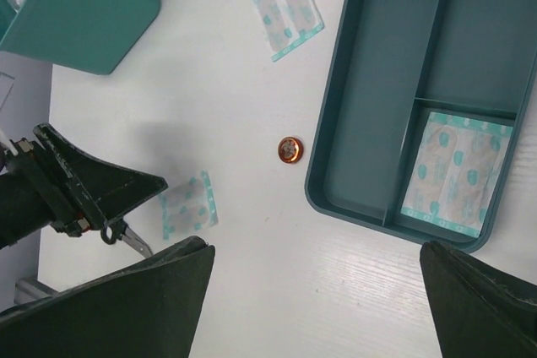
What's the horizontal offset of the dark divided tray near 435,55 from the tool tip in this view? (in mm) No need to be exact. Leave out the unit. Count right as positive.
95

How far are the gripper fingertips from the teal-printed plaster packet near 464,143? (in mm) No need to be exact. Leave out the unit.
191

Is the small copper disc to the gripper's left or to its right?
left

